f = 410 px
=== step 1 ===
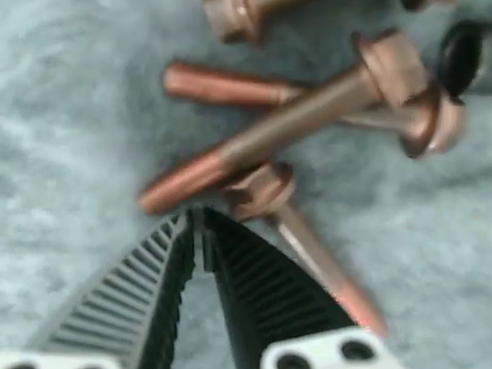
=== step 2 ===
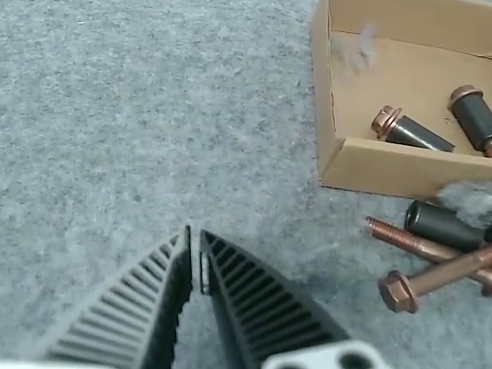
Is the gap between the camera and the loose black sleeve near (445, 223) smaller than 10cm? nope
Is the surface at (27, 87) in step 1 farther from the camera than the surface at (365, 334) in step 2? nope
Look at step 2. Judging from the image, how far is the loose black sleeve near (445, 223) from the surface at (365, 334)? 6.7cm
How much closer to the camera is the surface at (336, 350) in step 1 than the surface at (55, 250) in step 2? 10.5cm
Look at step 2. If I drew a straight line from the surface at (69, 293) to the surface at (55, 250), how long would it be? 2.1cm
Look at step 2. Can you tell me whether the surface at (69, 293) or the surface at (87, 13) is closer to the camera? the surface at (69, 293)
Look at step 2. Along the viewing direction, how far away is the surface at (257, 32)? 27.2cm
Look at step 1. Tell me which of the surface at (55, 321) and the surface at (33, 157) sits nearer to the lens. the surface at (55, 321)
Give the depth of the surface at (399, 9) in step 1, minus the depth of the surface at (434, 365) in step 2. -7.2cm
